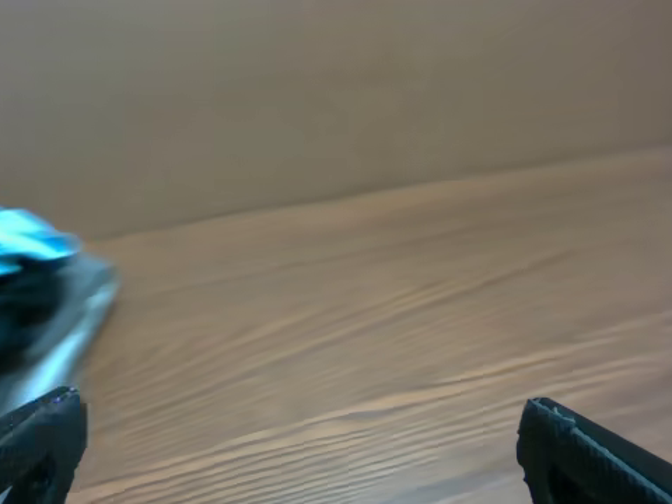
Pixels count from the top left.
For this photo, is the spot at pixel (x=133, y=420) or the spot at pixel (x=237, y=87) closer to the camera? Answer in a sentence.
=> Of the spot at pixel (x=133, y=420) and the spot at pixel (x=237, y=87), nearest the camera position is the spot at pixel (x=133, y=420).
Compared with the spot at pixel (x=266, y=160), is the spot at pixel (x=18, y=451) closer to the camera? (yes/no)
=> Yes.
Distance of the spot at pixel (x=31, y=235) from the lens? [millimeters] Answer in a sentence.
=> The spot at pixel (x=31, y=235) appears at a camera distance of 328mm.
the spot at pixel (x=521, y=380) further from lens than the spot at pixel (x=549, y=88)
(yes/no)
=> No.
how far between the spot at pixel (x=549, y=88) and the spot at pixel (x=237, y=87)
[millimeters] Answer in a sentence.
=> The actual distance between the spot at pixel (x=549, y=88) and the spot at pixel (x=237, y=87) is close to 515mm.
